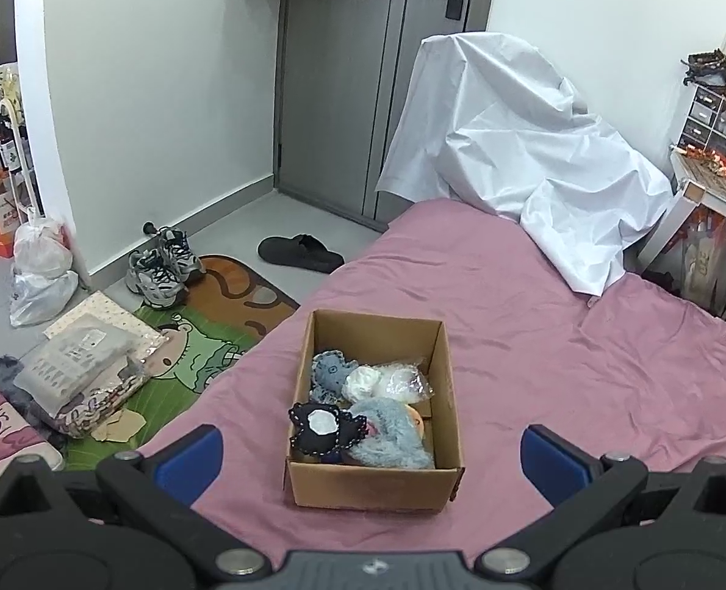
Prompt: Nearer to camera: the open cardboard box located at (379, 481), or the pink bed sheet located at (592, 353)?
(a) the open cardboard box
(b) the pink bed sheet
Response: a

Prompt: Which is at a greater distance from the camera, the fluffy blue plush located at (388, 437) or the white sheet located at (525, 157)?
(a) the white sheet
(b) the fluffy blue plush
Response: a

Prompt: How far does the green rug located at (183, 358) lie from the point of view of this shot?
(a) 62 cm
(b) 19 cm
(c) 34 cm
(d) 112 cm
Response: d

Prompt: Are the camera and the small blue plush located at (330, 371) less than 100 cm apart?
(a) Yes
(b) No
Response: a

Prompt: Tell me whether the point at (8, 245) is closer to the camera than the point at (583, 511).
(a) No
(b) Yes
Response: a

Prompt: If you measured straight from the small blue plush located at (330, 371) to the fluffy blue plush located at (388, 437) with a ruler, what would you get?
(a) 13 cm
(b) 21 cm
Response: a

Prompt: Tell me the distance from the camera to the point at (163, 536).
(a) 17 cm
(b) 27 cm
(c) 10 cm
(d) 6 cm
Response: d

